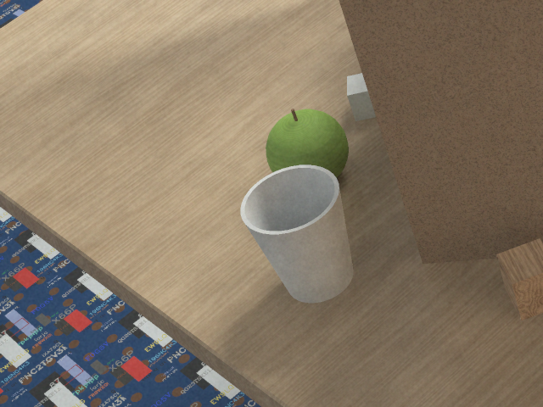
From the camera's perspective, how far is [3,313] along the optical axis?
95.22 inches

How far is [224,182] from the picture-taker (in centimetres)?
105.9

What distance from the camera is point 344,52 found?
3.765 feet

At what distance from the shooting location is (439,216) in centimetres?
89.0

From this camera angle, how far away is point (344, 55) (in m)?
1.14

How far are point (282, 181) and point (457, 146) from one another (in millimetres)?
136

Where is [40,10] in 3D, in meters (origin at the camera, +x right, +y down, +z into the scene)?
(-0.235, -0.197, 1.372)

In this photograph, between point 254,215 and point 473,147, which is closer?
point 473,147

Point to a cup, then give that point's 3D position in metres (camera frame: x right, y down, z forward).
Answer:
(306,248), at (0.023, 0.029, 0.883)

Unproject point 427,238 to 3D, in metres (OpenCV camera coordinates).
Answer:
(0.105, 0.024, 0.905)

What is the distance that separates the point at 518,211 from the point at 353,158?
0.19 metres

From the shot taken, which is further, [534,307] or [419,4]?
[534,307]

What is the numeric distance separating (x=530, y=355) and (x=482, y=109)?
15.5cm

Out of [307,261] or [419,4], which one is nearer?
[419,4]

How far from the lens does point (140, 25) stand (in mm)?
1288

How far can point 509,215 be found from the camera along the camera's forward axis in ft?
2.88

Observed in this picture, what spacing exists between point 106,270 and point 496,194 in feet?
1.04

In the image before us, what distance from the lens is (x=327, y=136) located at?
98.5 centimetres
